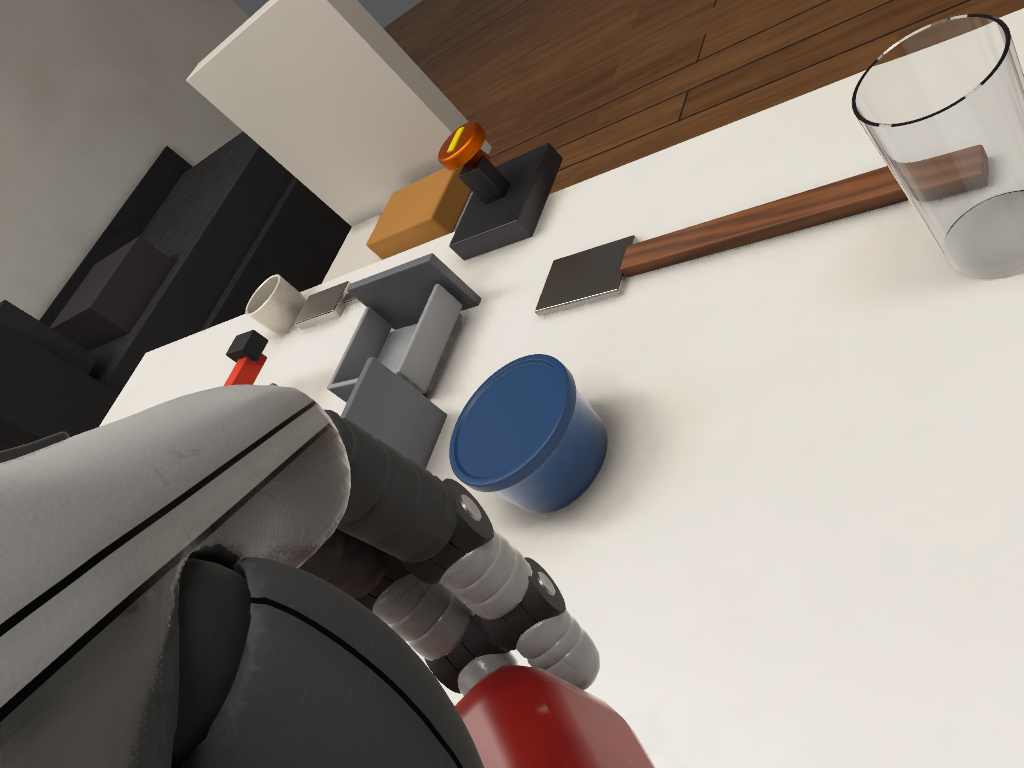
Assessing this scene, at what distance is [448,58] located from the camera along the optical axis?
4101 mm

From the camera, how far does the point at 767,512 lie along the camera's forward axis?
0.452 meters

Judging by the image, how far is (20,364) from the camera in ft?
7.445

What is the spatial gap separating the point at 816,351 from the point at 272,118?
160.3cm

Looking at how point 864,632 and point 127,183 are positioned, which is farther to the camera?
point 127,183

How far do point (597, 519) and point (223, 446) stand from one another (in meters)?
0.448

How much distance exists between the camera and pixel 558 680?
0.163 meters

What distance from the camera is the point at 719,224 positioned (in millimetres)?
602

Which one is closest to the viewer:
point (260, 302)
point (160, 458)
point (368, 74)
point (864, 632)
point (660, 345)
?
point (160, 458)

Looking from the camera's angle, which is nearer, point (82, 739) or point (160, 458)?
point (82, 739)

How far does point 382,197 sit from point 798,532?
64.84 inches

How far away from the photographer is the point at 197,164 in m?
3.615

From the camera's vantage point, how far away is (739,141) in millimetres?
666

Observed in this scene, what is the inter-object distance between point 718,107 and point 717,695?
6.810 feet

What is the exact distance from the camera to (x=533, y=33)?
3502 mm

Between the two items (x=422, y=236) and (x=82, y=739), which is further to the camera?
(x=422, y=236)

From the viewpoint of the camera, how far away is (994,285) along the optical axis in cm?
43.9

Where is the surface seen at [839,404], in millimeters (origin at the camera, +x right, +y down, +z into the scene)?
(183, 11, 461)

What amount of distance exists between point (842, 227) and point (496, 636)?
17.73 inches

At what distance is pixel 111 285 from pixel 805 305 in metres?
2.569

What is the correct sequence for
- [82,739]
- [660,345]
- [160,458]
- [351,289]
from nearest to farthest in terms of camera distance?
[82,739] → [160,458] → [660,345] → [351,289]

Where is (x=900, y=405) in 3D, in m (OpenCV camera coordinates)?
(0.205, 0.011, 0.435)

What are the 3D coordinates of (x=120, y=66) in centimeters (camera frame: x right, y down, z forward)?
(-171.1, -138.7, 360.7)
